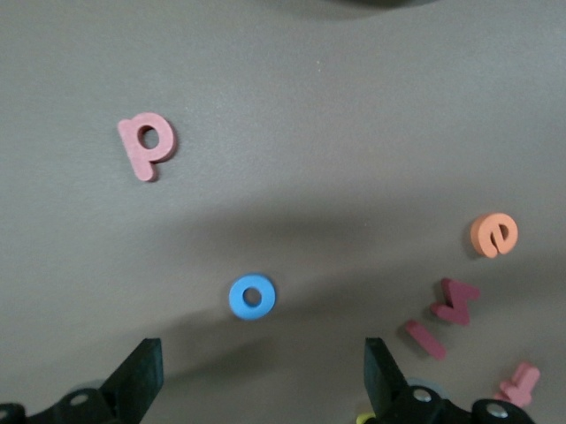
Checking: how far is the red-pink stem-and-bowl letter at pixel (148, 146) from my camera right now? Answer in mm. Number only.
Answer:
177
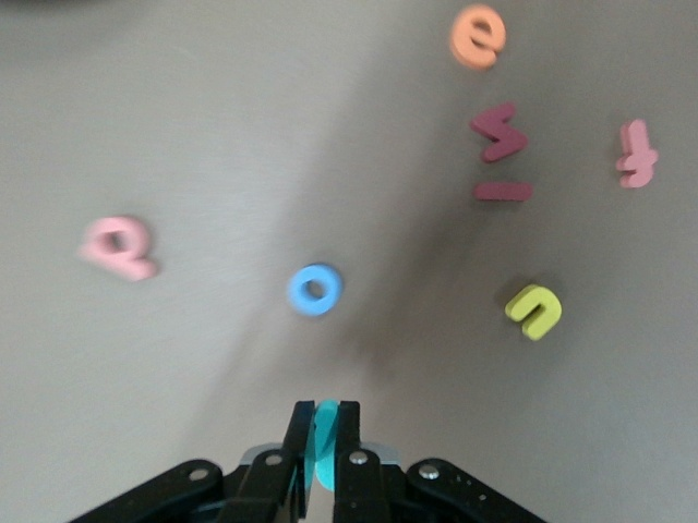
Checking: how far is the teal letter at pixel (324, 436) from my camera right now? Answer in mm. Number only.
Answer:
149
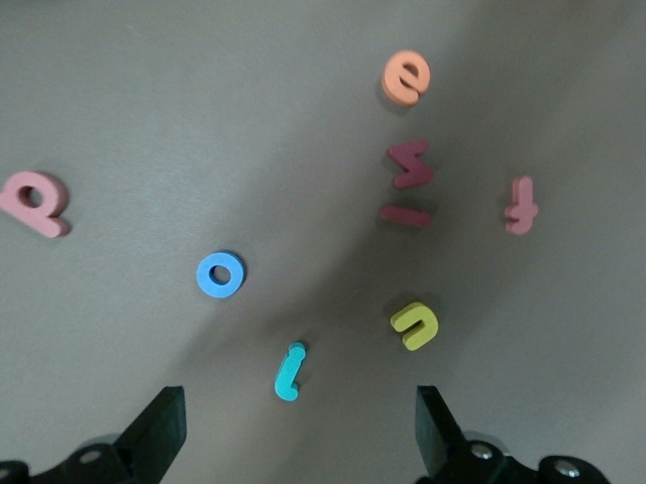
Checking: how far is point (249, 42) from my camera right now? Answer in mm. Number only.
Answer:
203
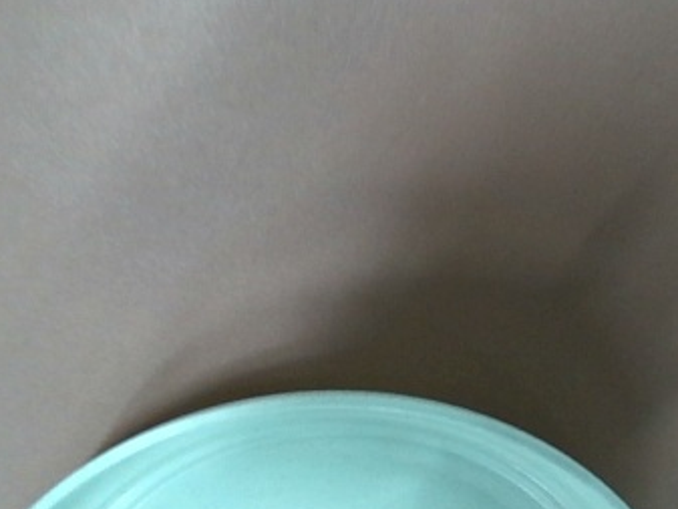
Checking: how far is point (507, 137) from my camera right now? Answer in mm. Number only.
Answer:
185
